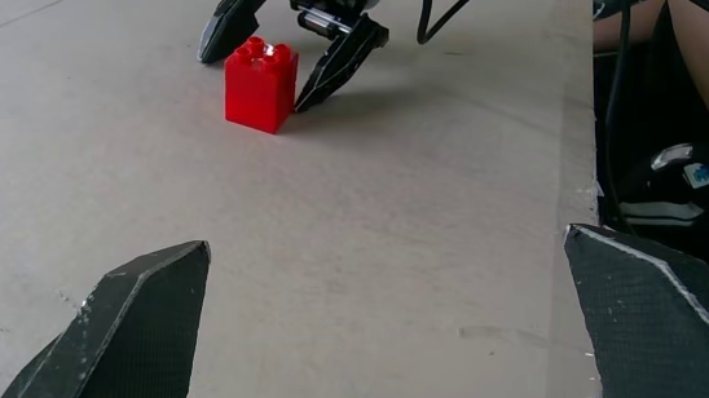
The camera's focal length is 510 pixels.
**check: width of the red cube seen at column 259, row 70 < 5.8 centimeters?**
yes

